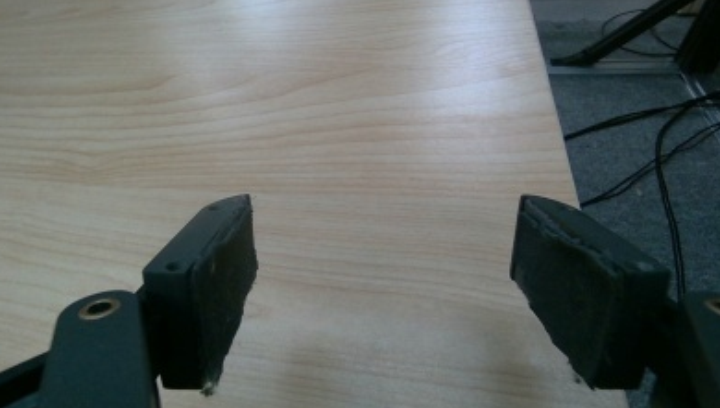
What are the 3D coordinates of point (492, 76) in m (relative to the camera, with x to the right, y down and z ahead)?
(0.064, -0.062, 0.195)

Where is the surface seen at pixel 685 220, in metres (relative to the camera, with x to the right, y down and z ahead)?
(0.697, 0.035, 0.866)

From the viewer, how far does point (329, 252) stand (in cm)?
14.1

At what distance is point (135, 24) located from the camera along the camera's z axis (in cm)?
27.6

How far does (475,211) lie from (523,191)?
0.021 m

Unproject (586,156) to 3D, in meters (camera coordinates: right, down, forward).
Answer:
(0.568, -0.121, 1.014)

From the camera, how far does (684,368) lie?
59 millimetres

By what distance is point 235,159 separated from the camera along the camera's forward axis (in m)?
0.176

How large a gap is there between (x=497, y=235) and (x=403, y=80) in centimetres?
9.9

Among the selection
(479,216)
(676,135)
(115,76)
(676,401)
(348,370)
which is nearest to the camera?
(676,401)

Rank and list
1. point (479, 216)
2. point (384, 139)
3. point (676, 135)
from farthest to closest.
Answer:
point (676, 135)
point (384, 139)
point (479, 216)

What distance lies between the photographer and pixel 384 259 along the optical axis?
0.137 meters

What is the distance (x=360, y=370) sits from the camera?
115 mm

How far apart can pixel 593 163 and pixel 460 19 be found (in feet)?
3.027

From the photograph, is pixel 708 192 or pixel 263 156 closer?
pixel 263 156

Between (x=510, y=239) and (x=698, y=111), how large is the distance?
4.201 feet

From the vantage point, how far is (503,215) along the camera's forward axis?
0.144m

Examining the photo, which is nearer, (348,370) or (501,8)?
(348,370)

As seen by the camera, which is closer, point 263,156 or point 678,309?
point 678,309

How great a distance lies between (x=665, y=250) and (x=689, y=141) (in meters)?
0.362

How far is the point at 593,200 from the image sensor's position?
36.44 inches

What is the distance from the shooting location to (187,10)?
0.925ft

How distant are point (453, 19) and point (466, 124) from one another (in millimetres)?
94
